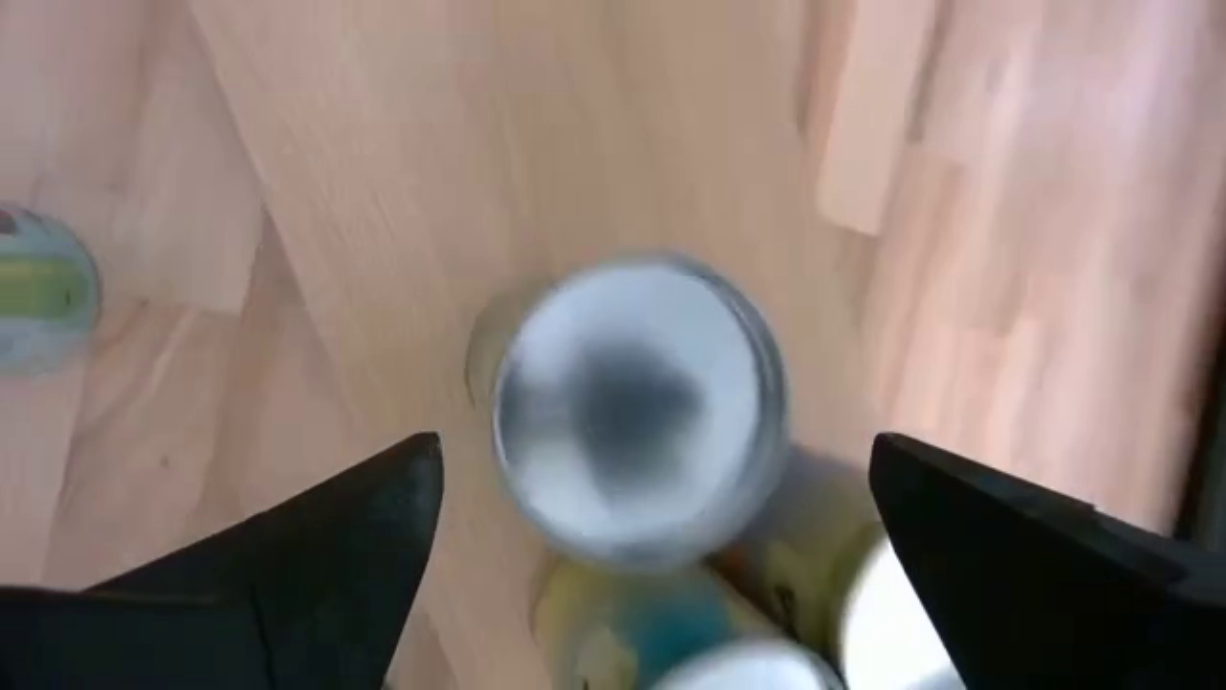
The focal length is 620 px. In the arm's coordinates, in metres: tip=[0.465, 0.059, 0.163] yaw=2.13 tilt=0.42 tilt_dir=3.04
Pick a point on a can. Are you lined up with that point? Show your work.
Can: pixel (636, 395)
Going straight down, the gripper lands at: (635, 436)
Error right in the image ≈ 0.000 m
Error up in the image ≈ 0.009 m
Image right, in the arm's axes = (cos(yaw), sin(yaw)) = (cos(2.13), sin(2.13)) = (-0.531, 0.848)
Image up, in the arm's axes = (-sin(yaw), cos(yaw)) = (-0.848, -0.531)
Move = error right · image right + error up · image up = 0.000 · (-0.531, 0.848) + 0.009 · (-0.848, -0.531) = (-0.008, -0.005) m
New position = tip + move = (0.465, 0.059) + (-0.008, -0.005) = (0.457, 0.054) m
Distance to move = √((-0.008)² + (-0.005)²) = 0.009 m
Lined up (within 0.02 m)? 0.009 < 0.02, so yes
